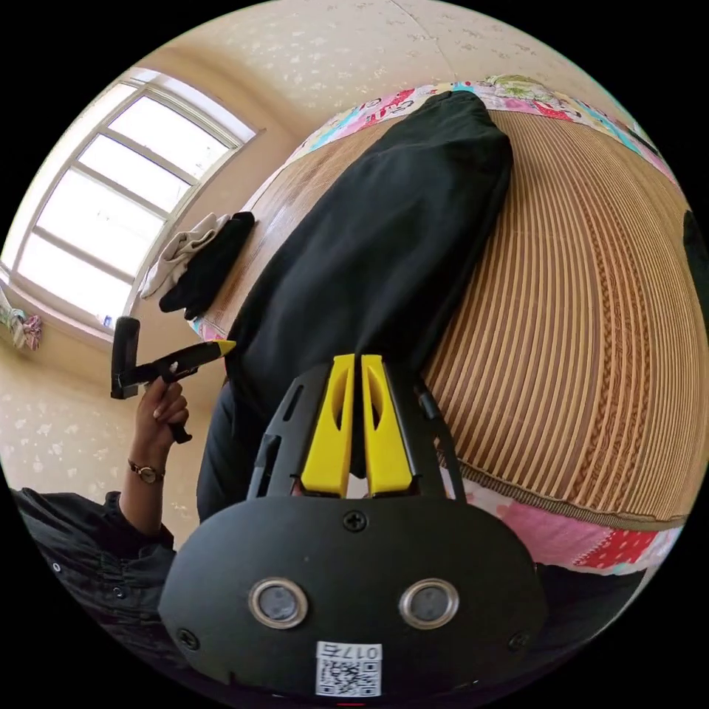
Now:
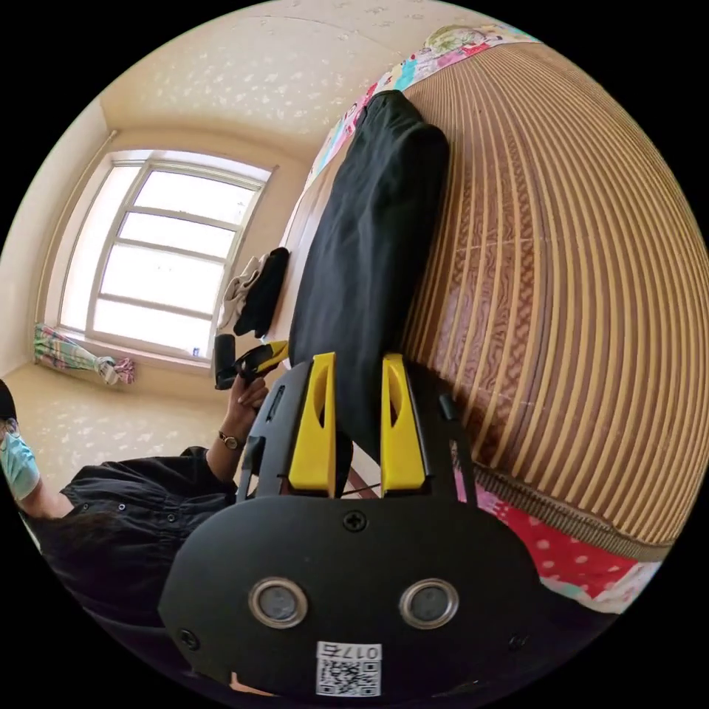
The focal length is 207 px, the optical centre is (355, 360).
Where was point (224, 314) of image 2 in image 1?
[153, 279]
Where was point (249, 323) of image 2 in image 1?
[185, 297]
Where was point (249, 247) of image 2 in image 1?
[202, 206]
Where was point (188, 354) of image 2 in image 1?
[99, 322]
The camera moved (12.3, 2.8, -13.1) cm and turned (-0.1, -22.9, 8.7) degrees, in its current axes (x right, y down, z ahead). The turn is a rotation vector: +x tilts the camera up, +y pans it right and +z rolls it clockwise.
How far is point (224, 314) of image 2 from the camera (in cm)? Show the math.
Same point in image 1: (153, 279)
Lens distortion: too large to triangulate
Estimated depth ~ 72.6 cm
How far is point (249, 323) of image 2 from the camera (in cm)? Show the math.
Same point in image 1: (185, 297)
Lens distortion: too large to triangulate
Estimated depth ~ 77.9 cm
